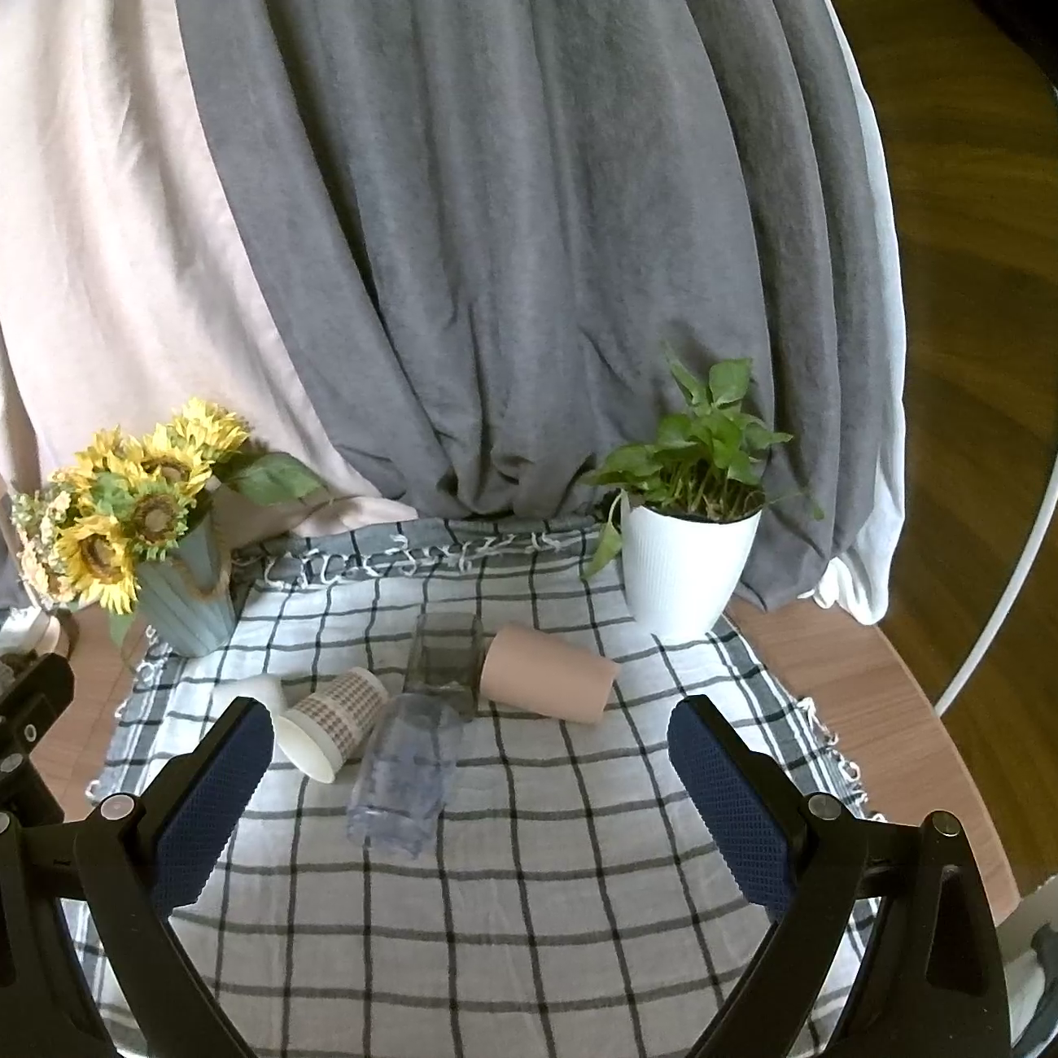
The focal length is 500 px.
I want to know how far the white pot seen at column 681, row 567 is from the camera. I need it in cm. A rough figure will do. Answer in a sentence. The white pot seen at column 681, row 567 appears at a camera distance of 42 cm.
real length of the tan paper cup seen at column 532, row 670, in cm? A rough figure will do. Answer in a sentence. Judging from the image, the tan paper cup seen at column 532, row 670 is about 11 cm long.
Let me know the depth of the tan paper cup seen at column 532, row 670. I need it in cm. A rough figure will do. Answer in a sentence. The camera is separated from the tan paper cup seen at column 532, row 670 by 40 cm.
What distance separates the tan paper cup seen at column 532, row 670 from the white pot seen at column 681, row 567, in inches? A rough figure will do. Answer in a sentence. distance from the tan paper cup seen at column 532, row 670 to the white pot seen at column 681, row 567 is roughly 6 in
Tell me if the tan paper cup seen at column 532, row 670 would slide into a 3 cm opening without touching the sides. nope
